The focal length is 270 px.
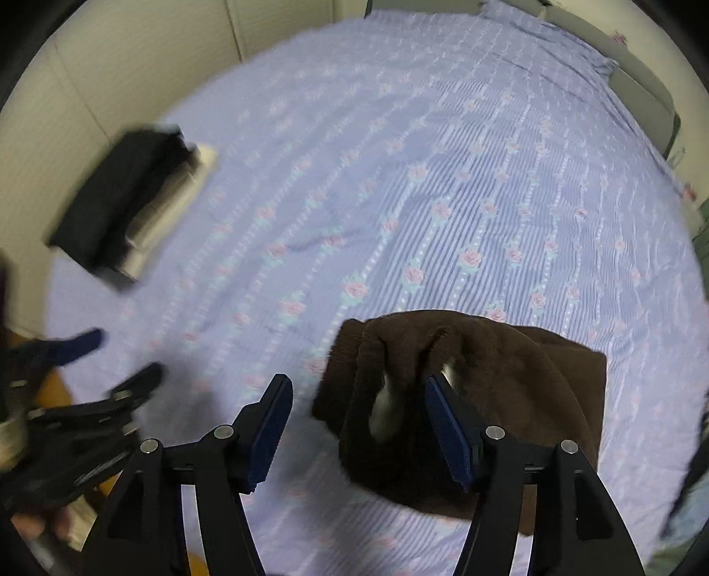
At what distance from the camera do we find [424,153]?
1.113 ft

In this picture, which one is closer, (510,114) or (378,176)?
(378,176)

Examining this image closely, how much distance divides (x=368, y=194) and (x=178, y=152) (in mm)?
283

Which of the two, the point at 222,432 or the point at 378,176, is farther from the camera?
the point at 378,176

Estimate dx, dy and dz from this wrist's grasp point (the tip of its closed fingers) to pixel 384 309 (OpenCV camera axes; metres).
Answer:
(0.026, -0.033, 0.144)

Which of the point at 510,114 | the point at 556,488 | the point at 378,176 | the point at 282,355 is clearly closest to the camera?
the point at 556,488

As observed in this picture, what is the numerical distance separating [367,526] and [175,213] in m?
0.467

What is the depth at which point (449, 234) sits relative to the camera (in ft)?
0.962

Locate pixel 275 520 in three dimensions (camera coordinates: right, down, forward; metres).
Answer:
(-0.087, 0.228, 0.217)

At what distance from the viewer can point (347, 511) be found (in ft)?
0.712

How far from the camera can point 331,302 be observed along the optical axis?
0.920ft

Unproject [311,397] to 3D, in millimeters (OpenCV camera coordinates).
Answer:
(-44, 89, 254)

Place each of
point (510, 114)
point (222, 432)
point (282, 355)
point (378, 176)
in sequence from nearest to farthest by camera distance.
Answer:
point (222, 432) → point (282, 355) → point (378, 176) → point (510, 114)

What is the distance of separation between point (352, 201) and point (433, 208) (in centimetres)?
9.8

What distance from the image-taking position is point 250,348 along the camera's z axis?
27.3 centimetres

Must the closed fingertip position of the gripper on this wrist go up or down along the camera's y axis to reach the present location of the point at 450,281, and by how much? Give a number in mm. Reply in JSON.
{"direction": "up", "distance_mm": 62}

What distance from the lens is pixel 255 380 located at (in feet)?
0.863

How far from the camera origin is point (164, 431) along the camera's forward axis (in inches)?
9.74

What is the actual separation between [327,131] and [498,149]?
10.83 inches

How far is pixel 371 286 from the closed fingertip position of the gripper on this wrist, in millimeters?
163

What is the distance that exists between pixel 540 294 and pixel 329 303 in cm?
24.4

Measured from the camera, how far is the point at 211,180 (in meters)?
0.352

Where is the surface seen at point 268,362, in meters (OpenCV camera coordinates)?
(-0.091, 0.058, 0.268)

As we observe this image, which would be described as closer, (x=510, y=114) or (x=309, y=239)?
(x=309, y=239)

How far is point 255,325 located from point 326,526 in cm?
22.8

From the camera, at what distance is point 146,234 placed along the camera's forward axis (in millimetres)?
293

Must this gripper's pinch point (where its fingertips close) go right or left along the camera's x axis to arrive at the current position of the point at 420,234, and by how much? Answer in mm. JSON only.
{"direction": "right", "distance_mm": 69}
